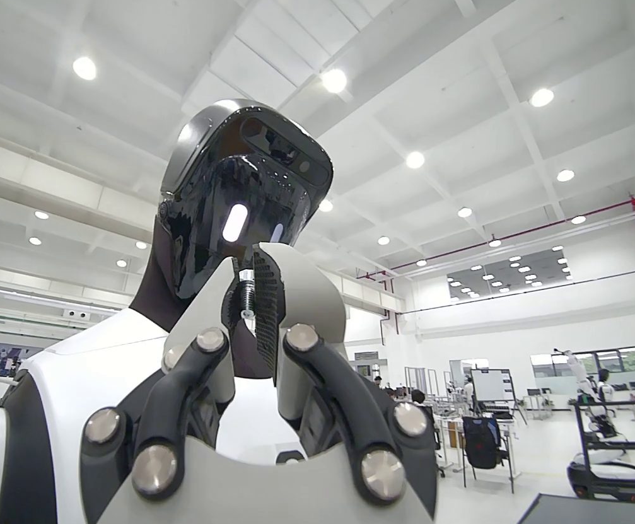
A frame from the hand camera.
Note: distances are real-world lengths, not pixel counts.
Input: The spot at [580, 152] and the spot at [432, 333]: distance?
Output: 13.9 feet
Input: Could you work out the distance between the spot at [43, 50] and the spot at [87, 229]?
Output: 10.1 feet
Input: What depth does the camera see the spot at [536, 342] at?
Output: 19.7 feet
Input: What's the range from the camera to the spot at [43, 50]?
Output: 10.1 feet
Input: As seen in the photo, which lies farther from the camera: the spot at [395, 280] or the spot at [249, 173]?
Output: The spot at [395, 280]
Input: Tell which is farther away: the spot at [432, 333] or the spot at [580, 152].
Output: The spot at [432, 333]
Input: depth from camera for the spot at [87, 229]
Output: 17.1 feet
